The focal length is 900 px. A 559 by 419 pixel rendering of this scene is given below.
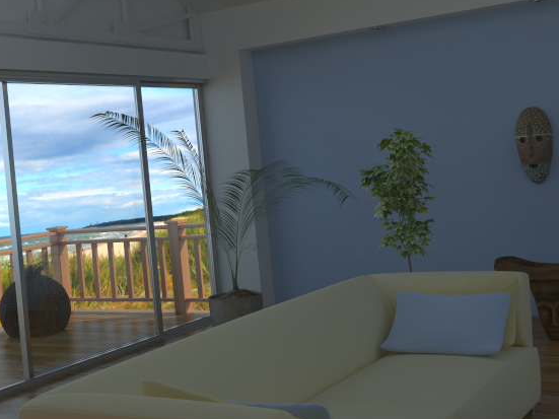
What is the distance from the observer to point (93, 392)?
9.12 ft

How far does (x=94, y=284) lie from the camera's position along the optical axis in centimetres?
624

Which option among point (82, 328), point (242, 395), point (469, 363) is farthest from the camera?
point (82, 328)

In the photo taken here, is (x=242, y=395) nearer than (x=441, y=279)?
Yes

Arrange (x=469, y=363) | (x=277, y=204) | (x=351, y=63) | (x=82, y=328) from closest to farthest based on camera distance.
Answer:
(x=469, y=363), (x=82, y=328), (x=351, y=63), (x=277, y=204)

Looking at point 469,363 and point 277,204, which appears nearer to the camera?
point 469,363

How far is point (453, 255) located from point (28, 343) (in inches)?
122

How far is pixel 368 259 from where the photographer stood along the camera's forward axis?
7.10 m

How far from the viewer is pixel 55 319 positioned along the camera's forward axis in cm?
589

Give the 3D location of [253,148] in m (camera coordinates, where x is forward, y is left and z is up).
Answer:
(7.40, 0.22, 0.50)

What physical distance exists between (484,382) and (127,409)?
64.9 inches

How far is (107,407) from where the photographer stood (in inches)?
99.4

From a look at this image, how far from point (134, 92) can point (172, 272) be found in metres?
1.45

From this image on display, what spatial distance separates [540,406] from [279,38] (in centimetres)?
376

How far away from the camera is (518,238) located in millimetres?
6496

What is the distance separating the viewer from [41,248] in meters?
5.81

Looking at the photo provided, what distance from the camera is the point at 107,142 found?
6407 millimetres

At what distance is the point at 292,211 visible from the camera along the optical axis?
24.3 feet

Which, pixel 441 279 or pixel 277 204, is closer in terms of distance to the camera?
pixel 441 279

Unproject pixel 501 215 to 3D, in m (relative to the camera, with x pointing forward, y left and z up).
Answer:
(6.54, -1.60, -0.04)

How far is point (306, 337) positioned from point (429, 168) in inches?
130

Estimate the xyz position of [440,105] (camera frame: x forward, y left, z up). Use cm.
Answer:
(668, -120, 78)

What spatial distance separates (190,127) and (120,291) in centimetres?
161
